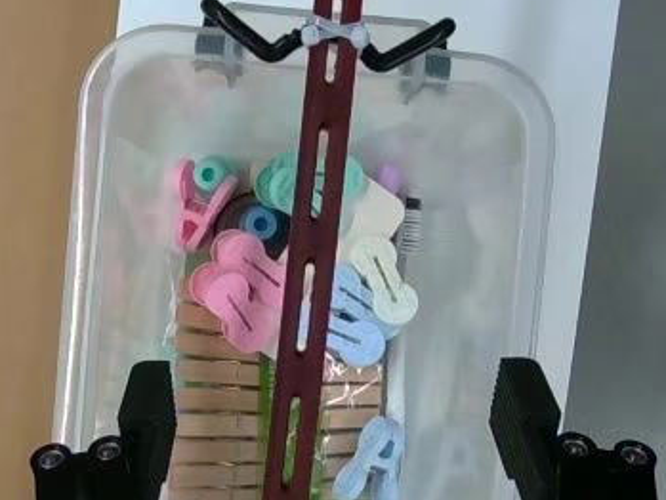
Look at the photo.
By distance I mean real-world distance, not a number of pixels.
[INFO] the point at (109,165) → the point at (445,294) length: 0.235 m
[INFO] closest between the point at (109,165) and the point at (445,294): the point at (109,165)
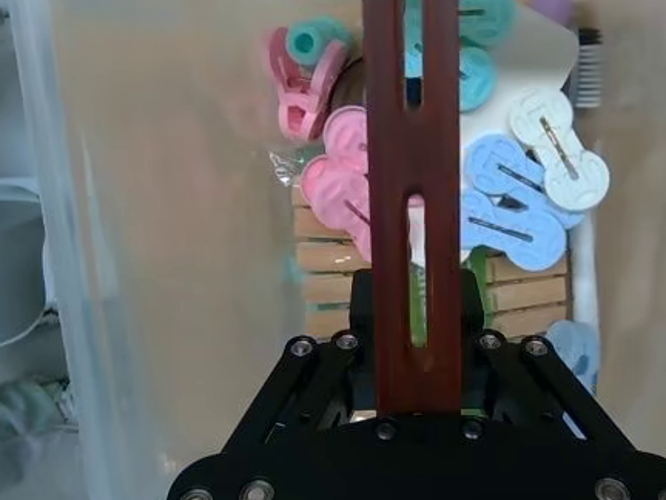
[INFO] the point at (10,295) → the point at (37,300) length: 0.033 m
[INFO] closest between the point at (28,193) and the point at (640,411): the point at (640,411)
